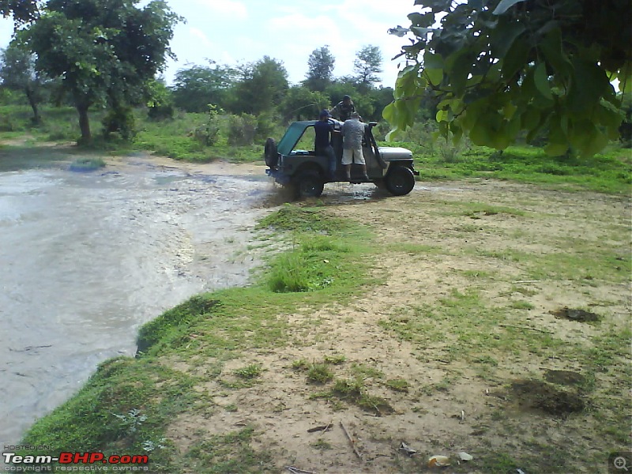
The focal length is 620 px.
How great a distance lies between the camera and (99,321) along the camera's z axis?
6504mm

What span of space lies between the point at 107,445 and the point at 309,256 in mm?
4457

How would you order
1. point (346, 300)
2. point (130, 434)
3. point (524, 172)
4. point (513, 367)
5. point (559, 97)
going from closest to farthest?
point (559, 97)
point (130, 434)
point (513, 367)
point (346, 300)
point (524, 172)

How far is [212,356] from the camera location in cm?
463

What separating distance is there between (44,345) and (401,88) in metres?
4.55

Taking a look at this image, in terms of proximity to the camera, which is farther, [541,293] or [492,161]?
[492,161]

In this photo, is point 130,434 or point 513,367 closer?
point 130,434

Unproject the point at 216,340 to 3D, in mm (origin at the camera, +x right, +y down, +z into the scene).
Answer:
(-791, 829, 4922)

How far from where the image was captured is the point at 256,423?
3.68m

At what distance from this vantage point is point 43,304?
6.99 meters

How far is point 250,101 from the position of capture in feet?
111

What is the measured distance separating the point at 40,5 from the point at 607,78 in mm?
24546

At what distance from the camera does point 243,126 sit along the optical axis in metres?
24.6

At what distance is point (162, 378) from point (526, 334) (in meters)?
2.92

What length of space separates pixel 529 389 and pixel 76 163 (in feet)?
58.1

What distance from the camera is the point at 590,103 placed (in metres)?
2.10

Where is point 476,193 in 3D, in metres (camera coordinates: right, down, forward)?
(3.50, -0.94, 13.44)

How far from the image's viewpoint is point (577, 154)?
8.21 ft

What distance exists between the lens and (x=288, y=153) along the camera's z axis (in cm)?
1234

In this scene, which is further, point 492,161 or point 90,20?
point 90,20

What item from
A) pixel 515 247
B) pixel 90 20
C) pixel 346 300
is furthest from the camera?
pixel 90 20

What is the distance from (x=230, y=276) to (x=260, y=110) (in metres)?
26.4

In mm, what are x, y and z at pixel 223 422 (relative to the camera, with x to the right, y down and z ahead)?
(-550, 1108, 3688)
